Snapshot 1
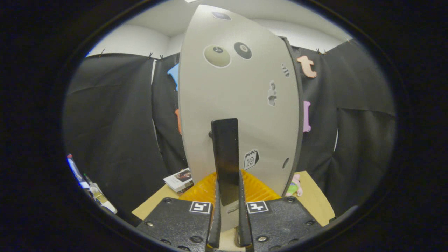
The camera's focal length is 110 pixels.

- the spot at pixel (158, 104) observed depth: 85 centimetres
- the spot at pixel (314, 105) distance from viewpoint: 73 centimetres
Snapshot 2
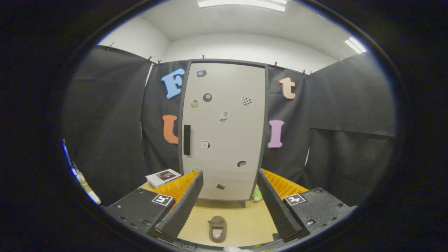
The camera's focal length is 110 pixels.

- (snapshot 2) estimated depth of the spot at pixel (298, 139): 103 centimetres
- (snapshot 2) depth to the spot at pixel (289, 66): 102 centimetres
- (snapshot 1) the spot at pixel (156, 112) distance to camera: 86 centimetres
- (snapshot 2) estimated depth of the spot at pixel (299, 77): 101 centimetres
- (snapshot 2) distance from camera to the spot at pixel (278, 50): 102 centimetres
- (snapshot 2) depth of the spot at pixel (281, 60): 103 centimetres
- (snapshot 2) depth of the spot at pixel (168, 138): 103 centimetres
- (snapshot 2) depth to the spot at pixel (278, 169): 107 centimetres
